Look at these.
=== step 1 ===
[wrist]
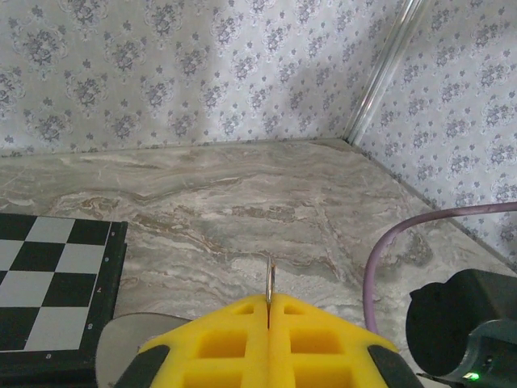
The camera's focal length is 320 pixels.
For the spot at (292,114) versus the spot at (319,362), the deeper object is the spot at (292,114).
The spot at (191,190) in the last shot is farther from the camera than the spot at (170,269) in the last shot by 140 mm.
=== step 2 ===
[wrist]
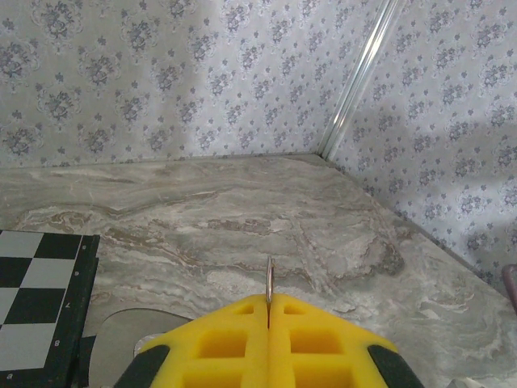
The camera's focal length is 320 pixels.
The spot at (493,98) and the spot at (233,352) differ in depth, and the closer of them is the spot at (233,352).
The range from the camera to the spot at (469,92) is 708 mm.
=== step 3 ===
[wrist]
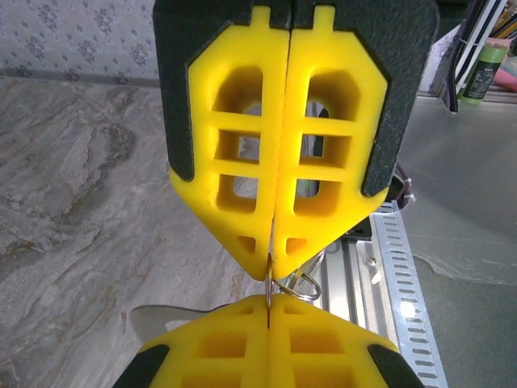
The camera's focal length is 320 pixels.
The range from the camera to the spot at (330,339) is 70 mm.
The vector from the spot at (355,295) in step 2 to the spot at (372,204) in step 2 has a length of 346 mm.
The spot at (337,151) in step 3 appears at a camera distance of 73 mm.
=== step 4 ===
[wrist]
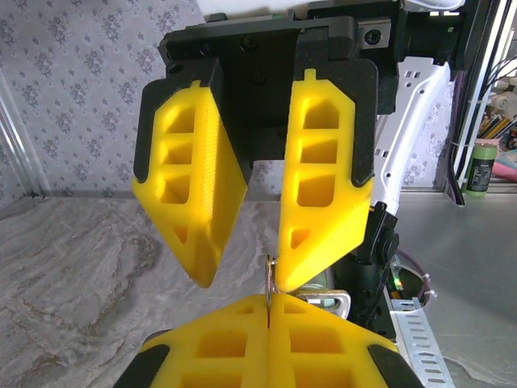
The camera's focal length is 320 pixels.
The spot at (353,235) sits 95 mm from the camera.
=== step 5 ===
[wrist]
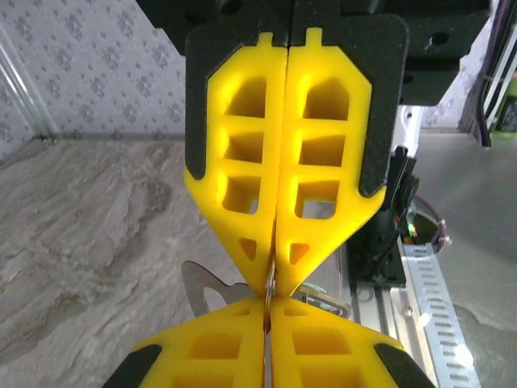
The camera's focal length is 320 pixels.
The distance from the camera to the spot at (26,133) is 780 mm.
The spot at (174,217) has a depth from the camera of 519 mm.
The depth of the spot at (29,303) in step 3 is 336 mm.
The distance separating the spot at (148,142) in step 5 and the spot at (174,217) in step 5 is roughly 275 mm.
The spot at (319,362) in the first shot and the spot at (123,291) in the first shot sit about 364 mm from each other.
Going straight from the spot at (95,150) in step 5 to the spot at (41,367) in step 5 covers 474 mm.
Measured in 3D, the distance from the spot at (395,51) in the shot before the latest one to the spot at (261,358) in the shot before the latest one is 116 mm.
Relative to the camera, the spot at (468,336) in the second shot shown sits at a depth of 501 mm.
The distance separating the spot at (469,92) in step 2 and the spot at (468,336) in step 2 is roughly 522 mm.
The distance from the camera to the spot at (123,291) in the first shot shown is 368 mm.
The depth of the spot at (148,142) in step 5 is 714 mm.
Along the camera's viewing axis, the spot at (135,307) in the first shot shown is 356 mm out.
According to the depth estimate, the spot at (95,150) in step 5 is 701 mm from the camera.
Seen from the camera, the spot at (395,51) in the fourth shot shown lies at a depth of 120 mm.
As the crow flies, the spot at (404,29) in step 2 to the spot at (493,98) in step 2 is 280 mm.
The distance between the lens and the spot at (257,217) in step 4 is 652 mm.
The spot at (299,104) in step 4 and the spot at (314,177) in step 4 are 24 mm apart.
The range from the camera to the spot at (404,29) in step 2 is 797 mm.
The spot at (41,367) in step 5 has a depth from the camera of 347 mm.
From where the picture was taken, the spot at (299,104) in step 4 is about 97 mm away.
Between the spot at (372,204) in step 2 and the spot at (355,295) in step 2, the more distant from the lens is the spot at (372,204) in step 2.
